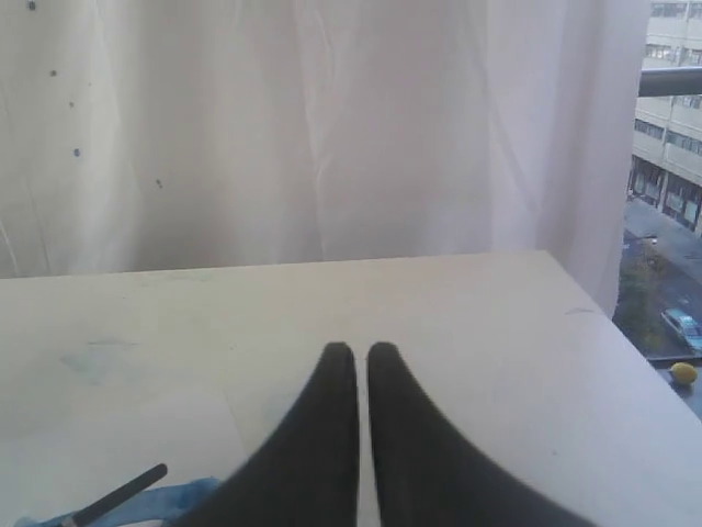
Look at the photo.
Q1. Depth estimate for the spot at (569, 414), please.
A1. approx. 0.436 m

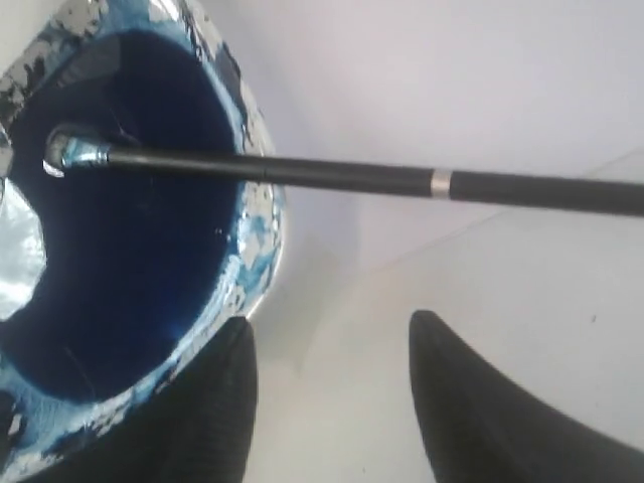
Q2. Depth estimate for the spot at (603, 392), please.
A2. approx. 0.160 m

